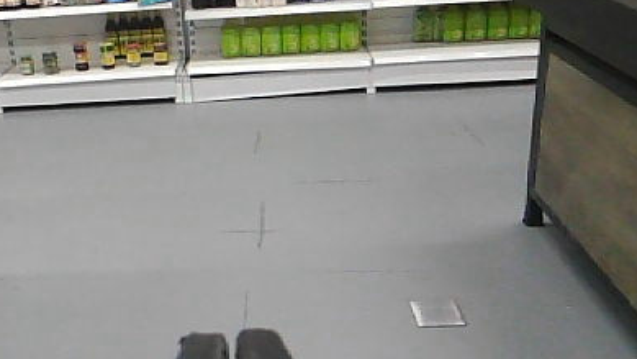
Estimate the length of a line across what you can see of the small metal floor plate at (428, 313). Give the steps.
Real size ~ 12.0 cm
Endpoints: (411, 313), (462, 313)
Size in the image = 462 - 411 = 51 px
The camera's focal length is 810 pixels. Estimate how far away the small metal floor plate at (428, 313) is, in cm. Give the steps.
Depth = focal length * real size / size in the image = 810 * 12.0 / 51 = 190.6 cm
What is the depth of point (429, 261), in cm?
223.7
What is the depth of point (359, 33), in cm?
403.1
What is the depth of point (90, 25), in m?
4.202
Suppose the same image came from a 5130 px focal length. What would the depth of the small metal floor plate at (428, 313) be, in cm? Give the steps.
Depth = focal length * real size / size in the image = 5130 * 12.0 / 51 = 1207.1 cm
